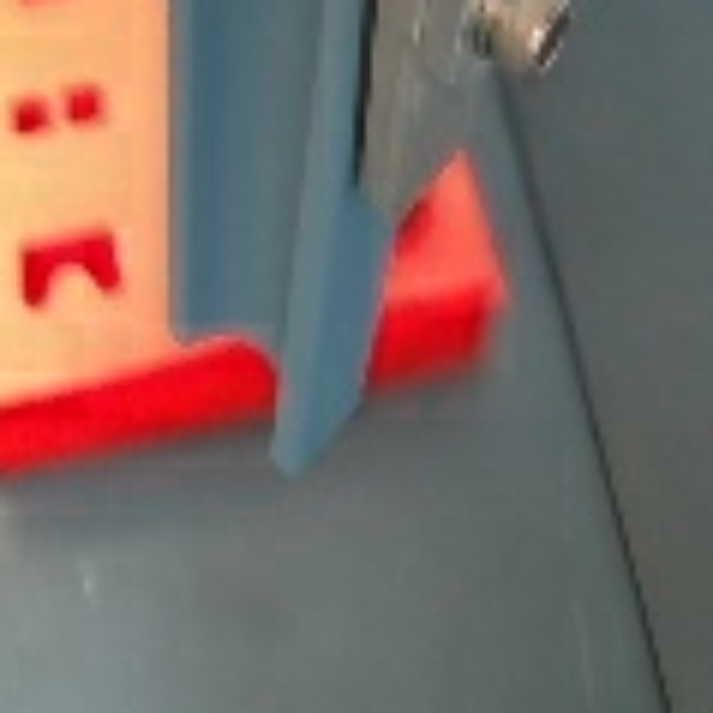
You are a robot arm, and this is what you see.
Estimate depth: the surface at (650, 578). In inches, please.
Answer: 16.3in
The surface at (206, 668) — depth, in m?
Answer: 0.387m
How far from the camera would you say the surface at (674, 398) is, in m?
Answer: 0.418m
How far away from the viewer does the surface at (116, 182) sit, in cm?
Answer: 40.9cm
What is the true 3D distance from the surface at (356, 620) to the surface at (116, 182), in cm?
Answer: 17.6cm
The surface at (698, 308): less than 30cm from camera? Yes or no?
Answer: no
